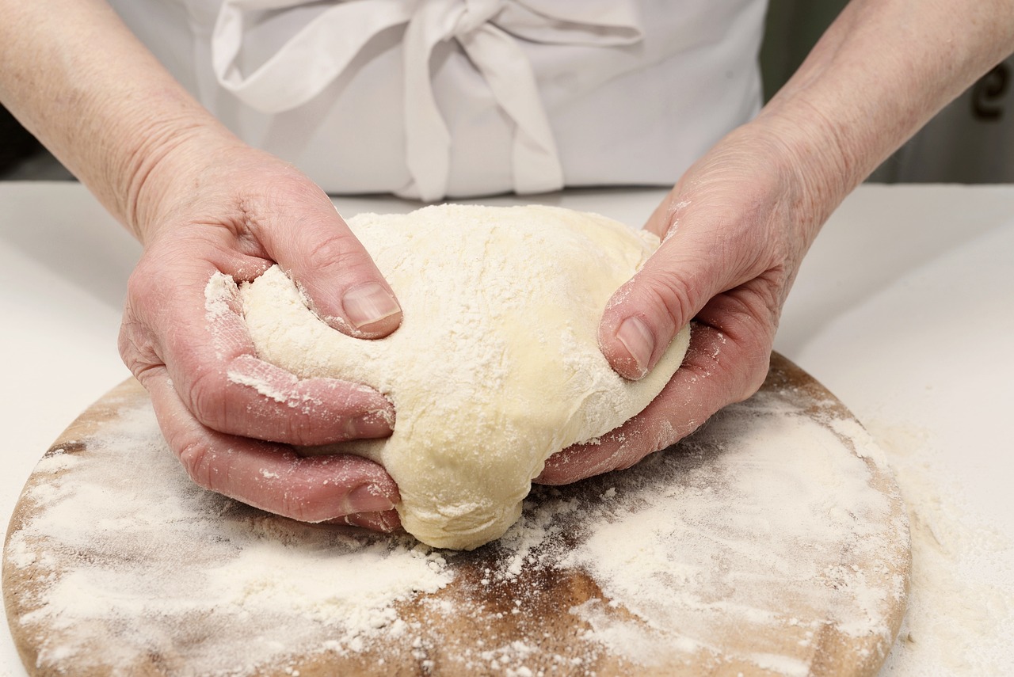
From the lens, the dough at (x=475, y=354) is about 40.2 centimeters away.
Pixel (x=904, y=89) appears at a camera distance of 53.5 centimeters.
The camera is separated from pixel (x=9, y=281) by 59.8 centimeters.
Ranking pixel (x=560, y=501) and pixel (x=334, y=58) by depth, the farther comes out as pixel (x=334, y=58).
